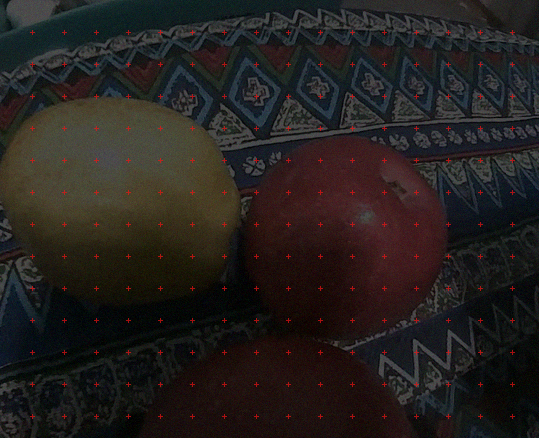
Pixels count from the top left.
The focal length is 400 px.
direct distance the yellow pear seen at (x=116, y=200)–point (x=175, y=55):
4.8 in
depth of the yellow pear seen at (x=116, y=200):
3.9 in
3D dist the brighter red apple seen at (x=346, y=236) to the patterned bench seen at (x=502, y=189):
6.4 in
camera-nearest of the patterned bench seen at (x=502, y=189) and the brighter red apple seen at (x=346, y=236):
The brighter red apple
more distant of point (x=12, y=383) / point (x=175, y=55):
Point (x=175, y=55)
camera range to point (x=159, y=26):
12.2 in
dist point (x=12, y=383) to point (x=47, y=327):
1.0 in
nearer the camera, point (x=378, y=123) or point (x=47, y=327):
Point (x=47, y=327)
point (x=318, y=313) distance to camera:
4.5 in
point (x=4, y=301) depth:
5.1 in
